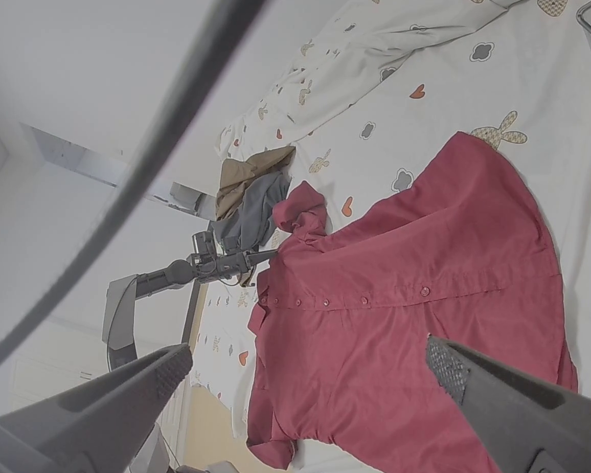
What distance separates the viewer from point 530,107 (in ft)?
0.776

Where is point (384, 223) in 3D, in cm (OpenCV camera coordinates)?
(13.8, -2.0, 39.8)

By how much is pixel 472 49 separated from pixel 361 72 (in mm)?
290

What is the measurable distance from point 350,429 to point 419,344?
17.1cm

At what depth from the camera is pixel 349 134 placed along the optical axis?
2.007 feet

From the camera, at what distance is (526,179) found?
235mm

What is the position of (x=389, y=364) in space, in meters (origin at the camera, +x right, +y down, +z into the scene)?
(0.126, 0.176, 0.330)

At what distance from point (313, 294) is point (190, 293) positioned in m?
2.949

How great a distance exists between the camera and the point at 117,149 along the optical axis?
82.28 inches

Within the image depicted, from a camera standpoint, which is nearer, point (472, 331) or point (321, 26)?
point (472, 331)

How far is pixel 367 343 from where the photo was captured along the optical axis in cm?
37.6

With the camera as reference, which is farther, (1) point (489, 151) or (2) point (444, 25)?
(2) point (444, 25)

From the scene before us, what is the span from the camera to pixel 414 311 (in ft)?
1.072

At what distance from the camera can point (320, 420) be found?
0.395 meters

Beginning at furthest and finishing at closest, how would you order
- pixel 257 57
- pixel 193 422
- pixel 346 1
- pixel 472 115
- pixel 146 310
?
pixel 146 310, pixel 193 422, pixel 257 57, pixel 346 1, pixel 472 115

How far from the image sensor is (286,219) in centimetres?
59.1

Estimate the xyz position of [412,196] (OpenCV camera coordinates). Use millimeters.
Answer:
(177, -60, 375)

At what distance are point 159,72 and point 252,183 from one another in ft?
3.716

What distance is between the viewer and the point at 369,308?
0.398 metres

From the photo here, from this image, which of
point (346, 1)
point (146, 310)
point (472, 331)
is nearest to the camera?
point (472, 331)

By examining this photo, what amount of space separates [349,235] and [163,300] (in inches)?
121.30

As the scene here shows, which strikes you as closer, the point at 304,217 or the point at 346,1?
the point at 304,217

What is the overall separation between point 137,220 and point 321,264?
3467 millimetres
